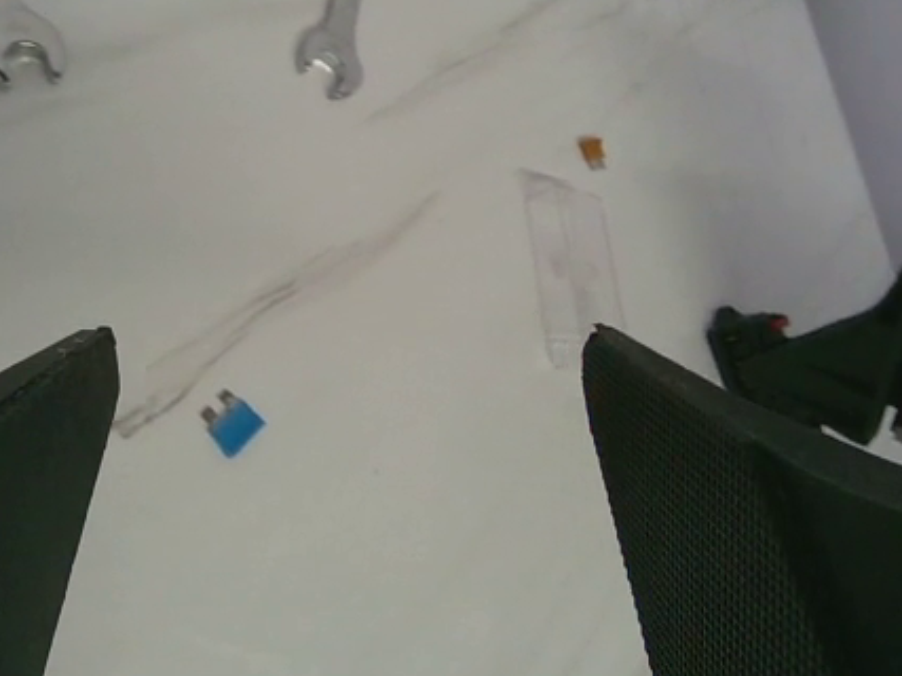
How far away from the fingertips is the seated blue fuse at pixel x=233, y=425 (meters)? A rough figure will do. Just the number.
Answer: 0.16
